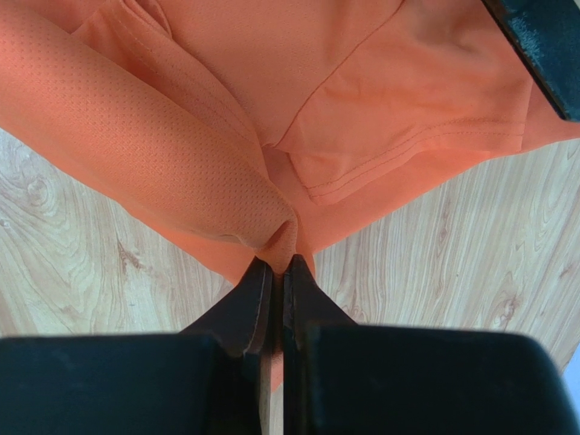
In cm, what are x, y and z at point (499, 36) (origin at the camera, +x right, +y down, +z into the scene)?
(12.1, -10.5, 22.7)

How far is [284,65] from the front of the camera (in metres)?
0.21

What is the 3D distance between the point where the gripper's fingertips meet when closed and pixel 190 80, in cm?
10.9

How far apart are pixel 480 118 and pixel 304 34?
12.3 cm

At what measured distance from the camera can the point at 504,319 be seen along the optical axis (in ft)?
1.38

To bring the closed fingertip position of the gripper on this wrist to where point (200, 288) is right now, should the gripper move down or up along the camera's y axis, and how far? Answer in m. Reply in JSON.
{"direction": "down", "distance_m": 0.032}

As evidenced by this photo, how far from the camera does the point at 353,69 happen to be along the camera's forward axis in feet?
0.73

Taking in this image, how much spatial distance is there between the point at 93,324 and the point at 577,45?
291 mm

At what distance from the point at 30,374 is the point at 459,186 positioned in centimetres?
31.3

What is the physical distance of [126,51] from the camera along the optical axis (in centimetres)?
18.6

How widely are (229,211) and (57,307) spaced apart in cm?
17.1

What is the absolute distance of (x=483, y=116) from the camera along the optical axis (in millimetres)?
245

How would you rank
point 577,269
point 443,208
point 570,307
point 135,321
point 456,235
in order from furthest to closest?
point 570,307 → point 577,269 → point 456,235 → point 443,208 → point 135,321

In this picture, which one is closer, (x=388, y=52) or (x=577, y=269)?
(x=388, y=52)

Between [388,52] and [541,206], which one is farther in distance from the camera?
[541,206]

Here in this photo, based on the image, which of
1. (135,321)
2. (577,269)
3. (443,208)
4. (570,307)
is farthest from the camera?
(570,307)

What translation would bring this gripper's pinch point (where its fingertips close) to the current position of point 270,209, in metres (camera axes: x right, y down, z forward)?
(-0.001, -0.019, -0.013)

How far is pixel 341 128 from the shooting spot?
0.773 feet

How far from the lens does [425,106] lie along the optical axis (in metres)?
0.24

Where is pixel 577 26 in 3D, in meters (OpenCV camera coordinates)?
(0.103, -0.069, 0.142)

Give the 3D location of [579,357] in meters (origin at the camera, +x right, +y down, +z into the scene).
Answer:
(0.372, 0.180, 0.511)

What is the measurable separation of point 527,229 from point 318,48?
0.875 ft

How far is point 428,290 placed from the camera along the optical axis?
35.3 cm

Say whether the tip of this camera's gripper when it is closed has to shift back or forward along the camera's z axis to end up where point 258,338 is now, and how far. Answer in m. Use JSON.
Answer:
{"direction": "back", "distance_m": 0.076}

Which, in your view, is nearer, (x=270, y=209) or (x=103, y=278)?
(x=270, y=209)

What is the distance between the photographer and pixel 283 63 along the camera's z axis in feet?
0.69
